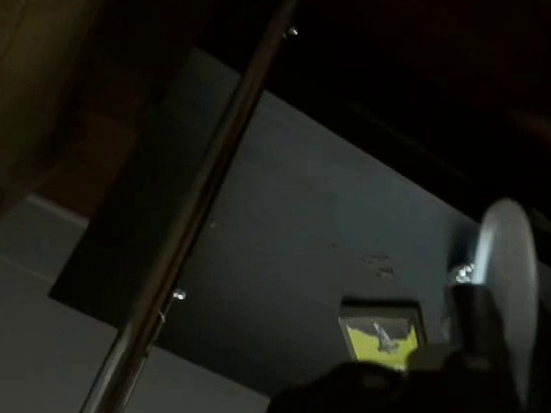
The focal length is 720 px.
<question>how far away is the surface at (60,197) from the camera in this shot
[cm]</question>
<answer>About 146.4 cm</answer>
<question>What's the z-distance of the surface at (182,185) from the camera? [cm]</question>
<answer>About 79.1 cm</answer>
<question>How far from the camera would you say the surface at (334,155) is? [cm]</question>
<answer>About 71.6 cm</answer>
<question>camera to the surface at (28,220) longer than camera to the surface at (531,30)?</question>
<answer>Yes</answer>
<question>Compute the depth of the surface at (150,152) in camera coordinates. [cm]</question>
<answer>About 76.8 cm</answer>
<question>does the surface at (361,255) sit further than 200 cm away from the lens</question>
<answer>No</answer>
